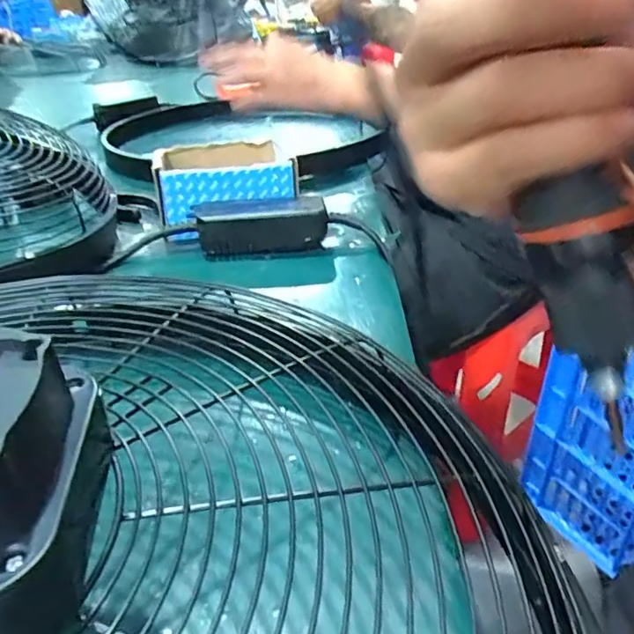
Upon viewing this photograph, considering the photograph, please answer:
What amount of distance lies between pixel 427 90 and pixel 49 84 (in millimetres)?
1606

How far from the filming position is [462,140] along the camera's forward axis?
0.615ft

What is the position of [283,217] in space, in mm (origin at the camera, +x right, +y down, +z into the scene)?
(-30, -89, 498)

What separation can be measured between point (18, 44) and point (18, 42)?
18mm

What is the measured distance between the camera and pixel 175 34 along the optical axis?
5.932ft

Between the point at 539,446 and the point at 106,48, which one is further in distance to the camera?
the point at 106,48

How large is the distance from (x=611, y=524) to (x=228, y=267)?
0.57 metres

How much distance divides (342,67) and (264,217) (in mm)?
337

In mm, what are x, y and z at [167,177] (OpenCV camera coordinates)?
(-138, -129, 516)

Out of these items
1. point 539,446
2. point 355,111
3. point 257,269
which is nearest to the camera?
point 257,269

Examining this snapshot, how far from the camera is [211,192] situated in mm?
529

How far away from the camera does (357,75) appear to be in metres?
0.75

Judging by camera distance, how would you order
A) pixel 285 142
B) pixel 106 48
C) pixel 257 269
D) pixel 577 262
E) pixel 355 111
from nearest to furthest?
pixel 577 262
pixel 257 269
pixel 355 111
pixel 285 142
pixel 106 48

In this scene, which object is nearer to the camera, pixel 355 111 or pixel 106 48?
pixel 355 111

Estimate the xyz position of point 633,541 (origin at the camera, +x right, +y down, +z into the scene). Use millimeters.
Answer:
(378, 267, 664)

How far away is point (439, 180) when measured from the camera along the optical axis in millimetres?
206

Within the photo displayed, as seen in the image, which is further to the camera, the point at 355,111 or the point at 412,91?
the point at 355,111

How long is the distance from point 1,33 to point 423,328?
164.0 cm

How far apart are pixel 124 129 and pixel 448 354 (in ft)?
2.16

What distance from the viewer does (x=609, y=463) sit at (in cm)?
63.4

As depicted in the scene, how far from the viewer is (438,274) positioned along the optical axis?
865 mm

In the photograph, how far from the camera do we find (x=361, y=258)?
0.50 meters

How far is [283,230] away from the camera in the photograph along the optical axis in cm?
50.2
